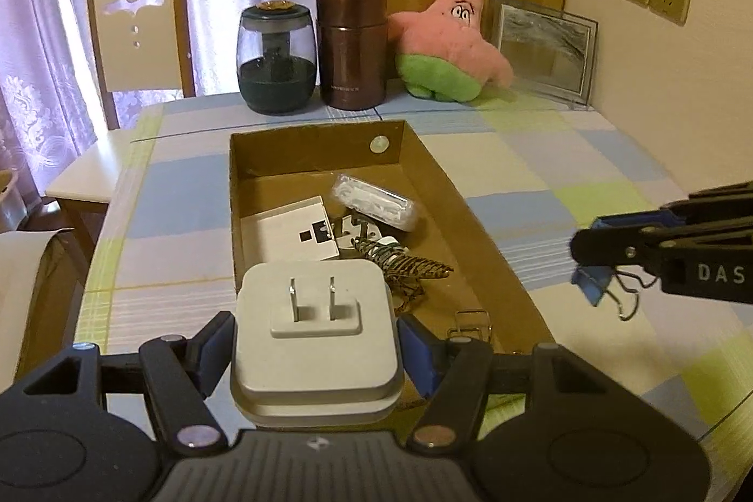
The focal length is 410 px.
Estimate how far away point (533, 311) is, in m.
0.263
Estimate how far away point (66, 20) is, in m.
1.125
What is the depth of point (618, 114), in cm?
57.9
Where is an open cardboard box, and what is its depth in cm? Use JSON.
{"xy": [486, 236], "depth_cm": 32.3}
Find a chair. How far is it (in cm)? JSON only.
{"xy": [139, 41], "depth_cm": 107.6}
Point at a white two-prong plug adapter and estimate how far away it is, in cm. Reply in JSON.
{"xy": [316, 312], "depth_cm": 13.6}
